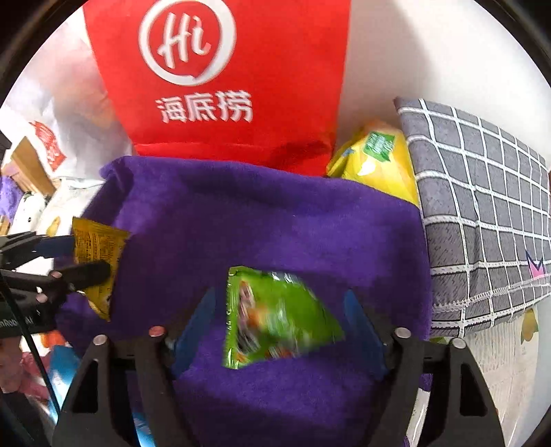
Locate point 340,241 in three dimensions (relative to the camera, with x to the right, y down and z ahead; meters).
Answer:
(0.049, 0.006, 0.166)

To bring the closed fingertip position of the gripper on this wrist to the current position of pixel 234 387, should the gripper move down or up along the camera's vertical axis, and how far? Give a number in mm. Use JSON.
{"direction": "down", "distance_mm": 69}

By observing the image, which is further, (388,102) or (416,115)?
(388,102)

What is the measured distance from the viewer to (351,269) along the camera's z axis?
15.6 centimetres

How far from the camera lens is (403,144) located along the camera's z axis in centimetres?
16.9

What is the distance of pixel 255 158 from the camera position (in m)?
0.18

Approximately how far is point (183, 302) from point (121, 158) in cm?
19.7

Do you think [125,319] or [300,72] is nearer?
[300,72]

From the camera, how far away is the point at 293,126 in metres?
0.15

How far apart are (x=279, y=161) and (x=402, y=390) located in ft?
0.59

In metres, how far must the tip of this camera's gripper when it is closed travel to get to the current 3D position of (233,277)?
0.04

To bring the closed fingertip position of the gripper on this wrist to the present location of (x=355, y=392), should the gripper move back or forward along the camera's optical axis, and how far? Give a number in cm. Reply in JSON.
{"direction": "back", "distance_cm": 2.3}

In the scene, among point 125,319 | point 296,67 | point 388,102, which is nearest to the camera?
point 296,67

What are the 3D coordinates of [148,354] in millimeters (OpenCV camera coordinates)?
(-47, 43, 56)

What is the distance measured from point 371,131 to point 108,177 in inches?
11.84

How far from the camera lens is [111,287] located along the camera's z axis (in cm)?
14.6

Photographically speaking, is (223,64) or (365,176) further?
(365,176)

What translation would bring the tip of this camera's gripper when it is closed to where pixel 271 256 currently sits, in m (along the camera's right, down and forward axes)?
(-0.008, -0.019, 0.037)

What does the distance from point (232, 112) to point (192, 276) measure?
0.14 meters

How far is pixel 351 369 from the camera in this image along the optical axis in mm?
118

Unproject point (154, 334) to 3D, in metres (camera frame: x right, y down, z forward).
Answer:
(-0.049, 0.040, 0.066)

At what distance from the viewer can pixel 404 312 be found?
0.387 ft

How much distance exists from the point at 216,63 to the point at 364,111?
7.11 inches

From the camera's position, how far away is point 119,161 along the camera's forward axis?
19.4 centimetres

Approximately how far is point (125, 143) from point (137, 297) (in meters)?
0.20

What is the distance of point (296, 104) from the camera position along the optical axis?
0.13 meters

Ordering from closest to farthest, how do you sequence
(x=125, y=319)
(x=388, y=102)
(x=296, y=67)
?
(x=296, y=67) → (x=125, y=319) → (x=388, y=102)
